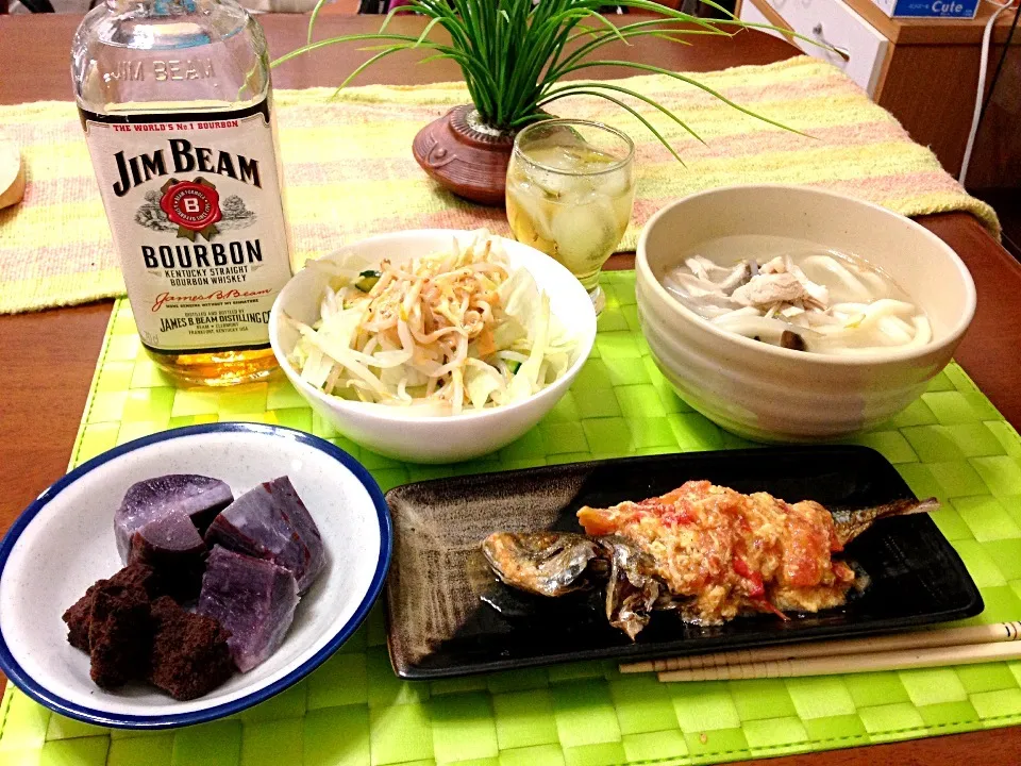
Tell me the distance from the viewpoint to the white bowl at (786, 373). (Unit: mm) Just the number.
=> 455
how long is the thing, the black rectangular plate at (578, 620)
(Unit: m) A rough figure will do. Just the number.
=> 0.20
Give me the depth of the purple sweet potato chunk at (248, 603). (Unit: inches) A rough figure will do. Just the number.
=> 16
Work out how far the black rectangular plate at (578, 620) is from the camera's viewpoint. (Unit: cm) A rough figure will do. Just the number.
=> 42
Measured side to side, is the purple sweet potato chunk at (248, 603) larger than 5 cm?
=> no
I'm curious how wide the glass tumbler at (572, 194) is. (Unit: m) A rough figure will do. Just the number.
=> 0.06
